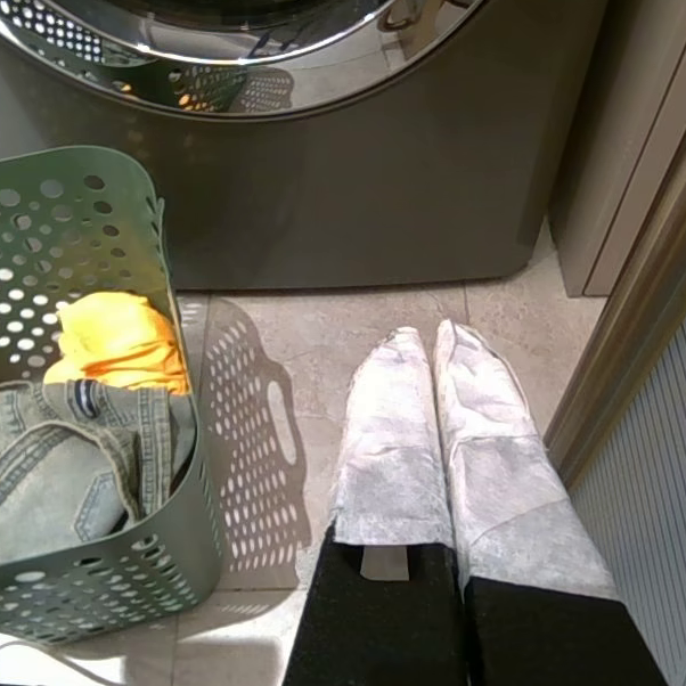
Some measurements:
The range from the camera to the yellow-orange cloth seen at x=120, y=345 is 76 centimeters.
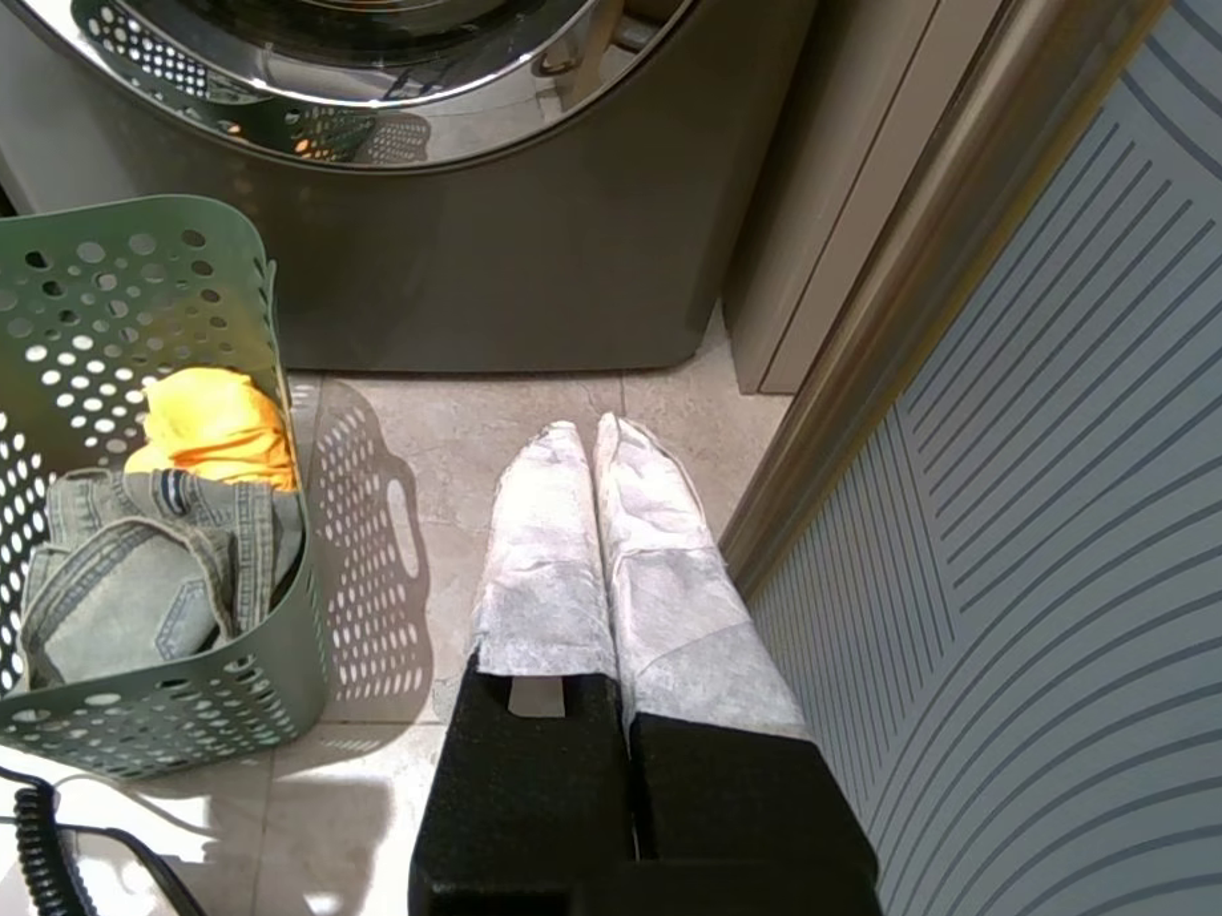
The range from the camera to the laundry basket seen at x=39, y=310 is 70 centimeters.
